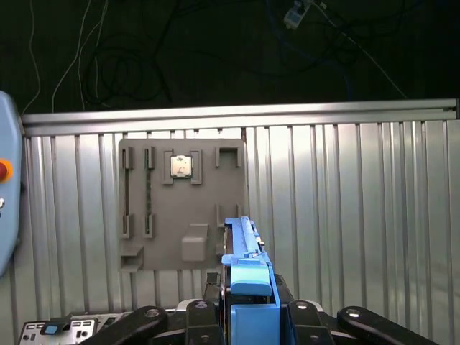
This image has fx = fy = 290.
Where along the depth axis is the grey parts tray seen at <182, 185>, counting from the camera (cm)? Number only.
47.2
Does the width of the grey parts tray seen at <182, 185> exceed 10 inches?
No.
